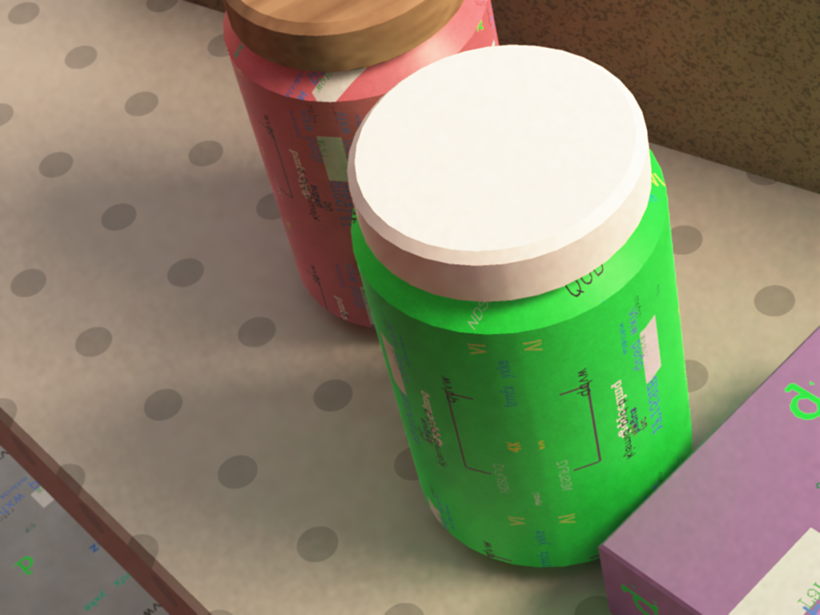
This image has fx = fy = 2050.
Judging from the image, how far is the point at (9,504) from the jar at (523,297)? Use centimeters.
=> 119.7cm
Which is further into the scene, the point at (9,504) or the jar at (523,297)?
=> The point at (9,504)
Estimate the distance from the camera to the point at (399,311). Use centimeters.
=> 41.6cm
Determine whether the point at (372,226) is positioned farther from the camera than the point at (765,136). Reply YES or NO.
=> NO
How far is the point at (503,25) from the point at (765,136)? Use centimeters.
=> 7.8cm
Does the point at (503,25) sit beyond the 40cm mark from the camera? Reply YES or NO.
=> YES
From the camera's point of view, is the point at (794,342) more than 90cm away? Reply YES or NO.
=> NO
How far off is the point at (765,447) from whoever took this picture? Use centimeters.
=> 45.6cm
